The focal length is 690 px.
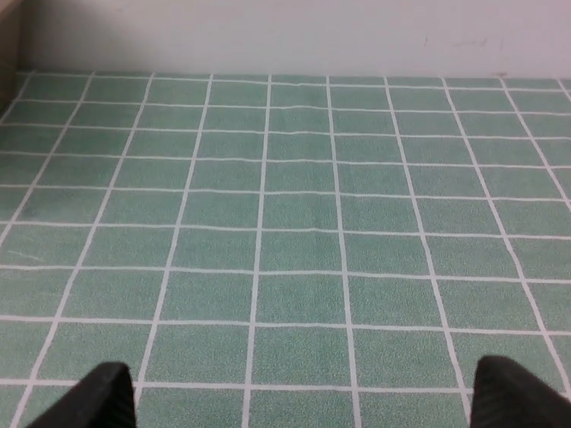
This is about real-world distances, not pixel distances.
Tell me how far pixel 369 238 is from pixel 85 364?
0.565 feet

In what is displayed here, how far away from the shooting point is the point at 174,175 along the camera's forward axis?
449mm

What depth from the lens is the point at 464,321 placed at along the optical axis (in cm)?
34.4

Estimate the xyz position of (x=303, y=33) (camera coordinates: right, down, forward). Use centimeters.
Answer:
(1.5, -14.6, 56.2)

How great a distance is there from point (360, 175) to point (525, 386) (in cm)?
35.6

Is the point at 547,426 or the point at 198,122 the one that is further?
the point at 198,122

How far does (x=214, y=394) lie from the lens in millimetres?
302

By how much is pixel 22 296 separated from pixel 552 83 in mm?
443

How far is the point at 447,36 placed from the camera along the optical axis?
1.842 feet

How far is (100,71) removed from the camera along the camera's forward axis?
0.576 metres

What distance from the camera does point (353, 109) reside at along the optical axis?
0.532m

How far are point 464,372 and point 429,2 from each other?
33.3cm

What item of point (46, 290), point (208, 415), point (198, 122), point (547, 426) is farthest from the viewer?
point (198, 122)

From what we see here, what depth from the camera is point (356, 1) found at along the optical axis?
54.6 centimetres

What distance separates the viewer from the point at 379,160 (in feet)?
1.540

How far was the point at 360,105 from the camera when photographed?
0.537 metres

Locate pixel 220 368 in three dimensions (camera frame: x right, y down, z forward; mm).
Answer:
(-30, 71, 315)

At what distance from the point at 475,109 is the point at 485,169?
0.295 ft

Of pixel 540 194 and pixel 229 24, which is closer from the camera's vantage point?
pixel 540 194

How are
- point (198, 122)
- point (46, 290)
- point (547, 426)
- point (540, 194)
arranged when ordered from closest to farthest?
point (547, 426), point (46, 290), point (540, 194), point (198, 122)

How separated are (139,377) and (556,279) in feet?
0.735

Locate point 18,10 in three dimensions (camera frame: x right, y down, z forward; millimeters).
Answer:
(-189, -144, 494)

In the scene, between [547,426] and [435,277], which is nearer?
[547,426]
